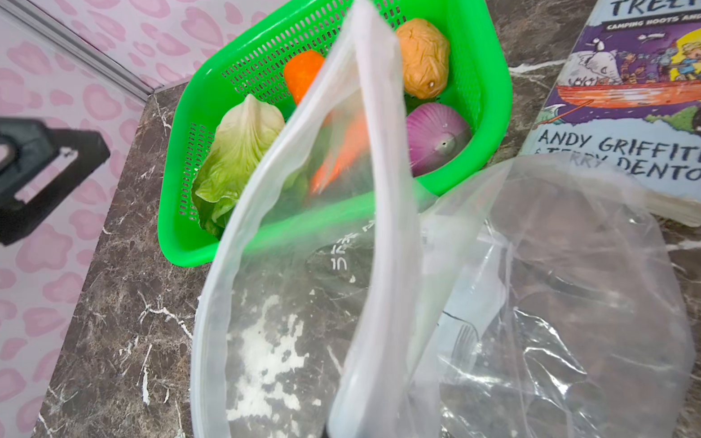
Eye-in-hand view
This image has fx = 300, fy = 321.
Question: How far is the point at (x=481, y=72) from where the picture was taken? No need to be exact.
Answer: Close to 228 mm.

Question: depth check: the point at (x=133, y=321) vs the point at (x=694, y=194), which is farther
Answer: the point at (x=133, y=321)

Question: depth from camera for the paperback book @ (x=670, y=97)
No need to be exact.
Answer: The paperback book @ (x=670, y=97) sits about 219 mm away.

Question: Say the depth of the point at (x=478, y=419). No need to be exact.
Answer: Somewhere near 222 mm.

